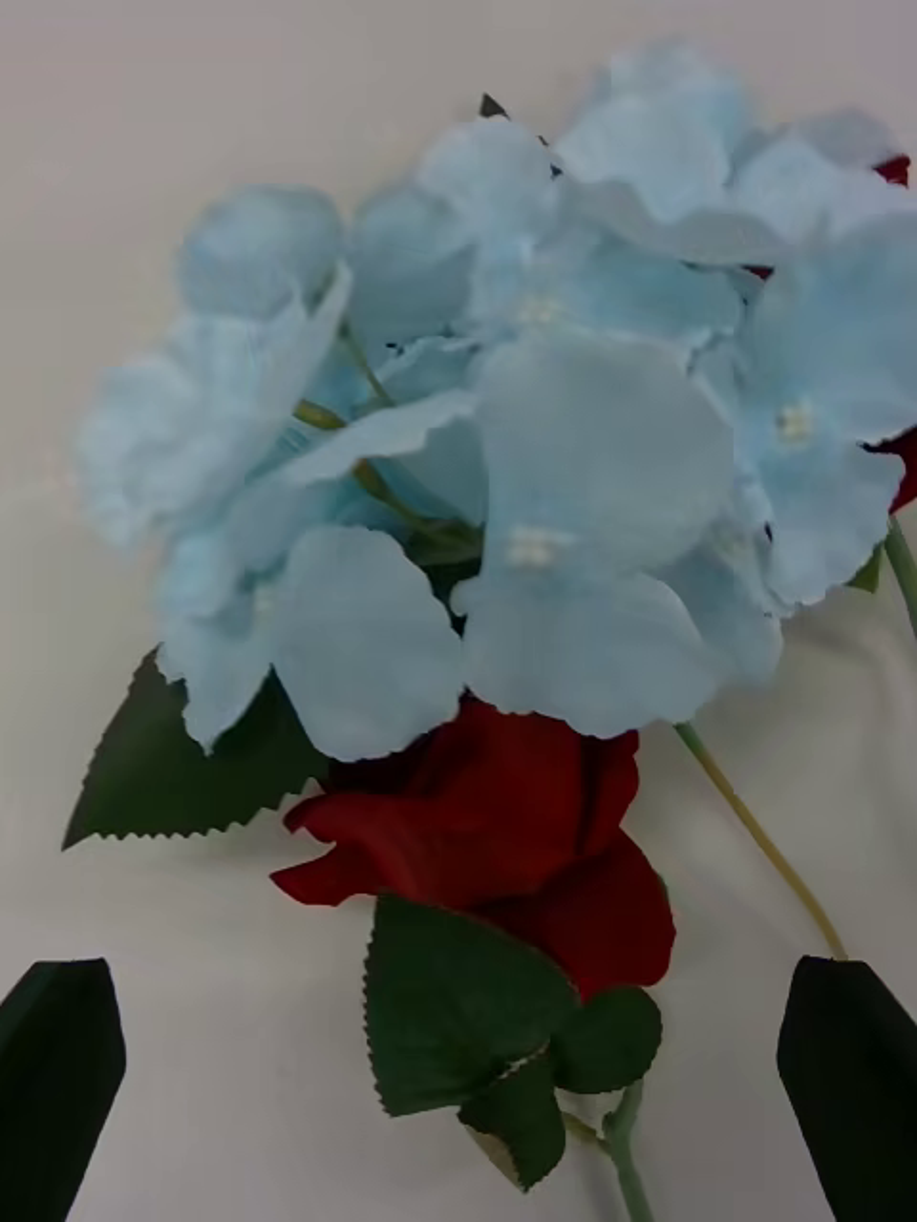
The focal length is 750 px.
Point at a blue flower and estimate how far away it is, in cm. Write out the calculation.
Position in the image: (822, 358)
Opposite edges: (807, 258), (807, 602)
Size in the image = 602 - 258 = 344 px
Physical size: about 5.0 cm
Distance from the camera = focal length * physical size / size in the image = 750 * 5.0 / 344 = 10.9 cm
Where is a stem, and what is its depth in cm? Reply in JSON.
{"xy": [711, 766], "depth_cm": 20.5}
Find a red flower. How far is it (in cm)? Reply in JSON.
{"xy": [533, 829], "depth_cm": 14.8}
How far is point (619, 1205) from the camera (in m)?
0.199
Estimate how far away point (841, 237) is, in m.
0.105
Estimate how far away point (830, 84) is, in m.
0.216
